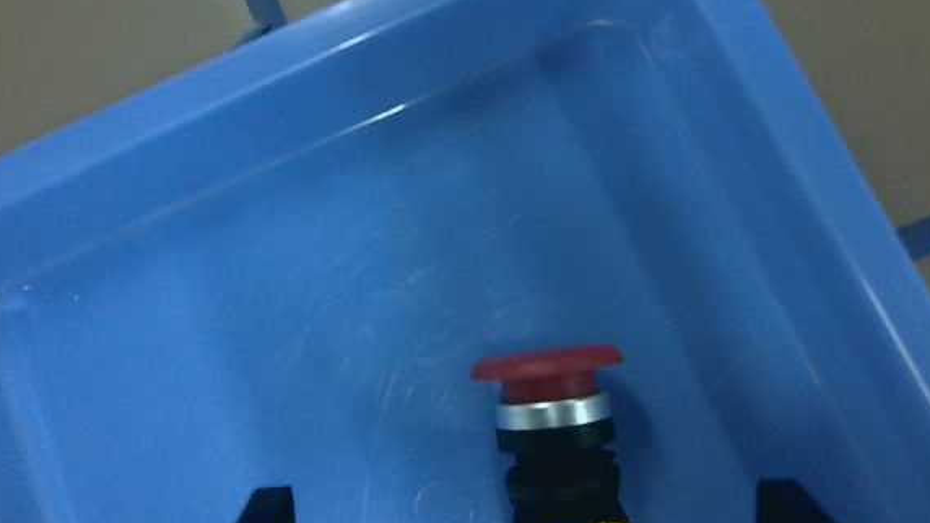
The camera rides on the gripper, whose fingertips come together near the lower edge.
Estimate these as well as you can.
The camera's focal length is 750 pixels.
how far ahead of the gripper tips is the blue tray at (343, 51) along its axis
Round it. 0.05 metres.
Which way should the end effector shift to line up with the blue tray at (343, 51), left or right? Left.
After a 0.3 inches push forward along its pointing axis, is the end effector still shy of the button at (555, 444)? Yes.
